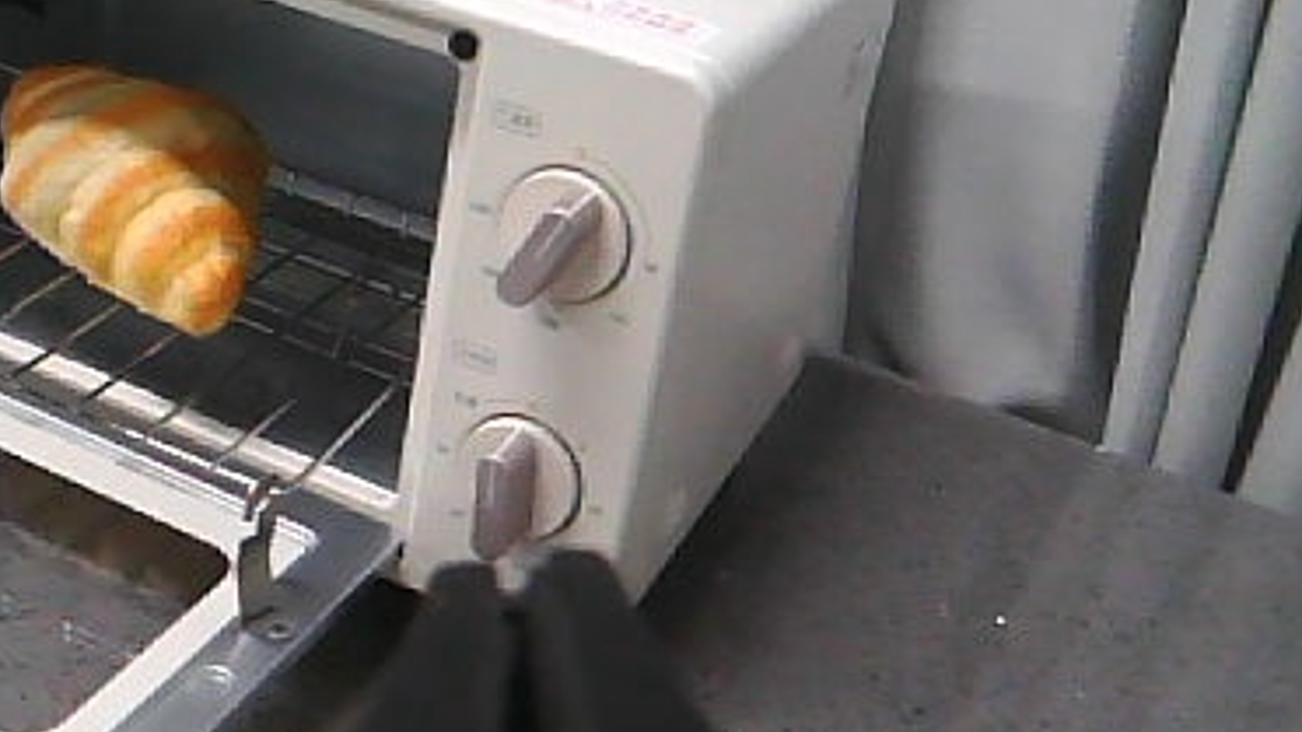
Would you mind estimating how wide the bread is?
It measures about 86 millimetres.
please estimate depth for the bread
It's roughly 530 millimetres from the lens.
